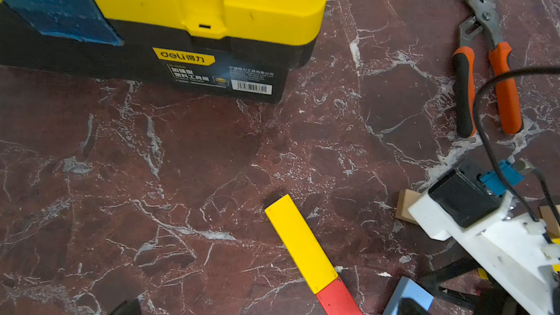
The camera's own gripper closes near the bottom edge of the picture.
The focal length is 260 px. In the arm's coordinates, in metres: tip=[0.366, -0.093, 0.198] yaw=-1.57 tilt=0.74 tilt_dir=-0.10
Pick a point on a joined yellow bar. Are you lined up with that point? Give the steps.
Joined yellow bar: pixel (289, 224)
Going straight down, the gripper lands at: (252, 264)
Offset right in the picture: about 0.037 m
Offset up in the picture: about 0.036 m
Picture right, in the arm's axes = (cos(yaw), sin(yaw)) = (cos(-1.57), sin(-1.57)) = (0.001, -1.000)
Picture up, in the arm's axes = (-sin(yaw), cos(yaw)) = (1.000, 0.001)
Move = offset right * picture right + offset up * picture up = 0.037 * (0.001, -1.000) + 0.036 * (1.000, 0.001) = (0.036, -0.037) m
Goal = tip + move = (0.366, -0.093) + (0.036, -0.037) = (0.402, -0.130) m
Distance to move = sqrt(0.036^2 + (-0.037)^2) = 0.052 m
Lined up (within 0.02 m)? 0.052 >= 0.02, so no
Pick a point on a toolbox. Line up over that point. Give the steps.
Toolbox: pixel (196, 8)
Going straight down, the gripper lands at: (252, 264)
Offset right in the picture: about -0.043 m
Offset up in the picture: about 0.156 m
Picture right, in the arm's axes = (cos(yaw), sin(yaw)) = (cos(-1.57), sin(-1.57)) = (0.001, -1.000)
Picture up, in the arm's axes = (-sin(yaw), cos(yaw)) = (1.000, 0.001)
Move = offset right * picture right + offset up * picture up = -0.043 * (0.001, -1.000) + 0.156 * (1.000, 0.001) = (0.156, 0.043) m
Goal = tip + move = (0.366, -0.093) + (0.156, 0.043) = (0.522, -0.050) m
Distance to move = sqrt(0.156^2 + 0.043^2) = 0.162 m
Lined up before moving (within 0.02 m)? 0.162 >= 0.02, so no
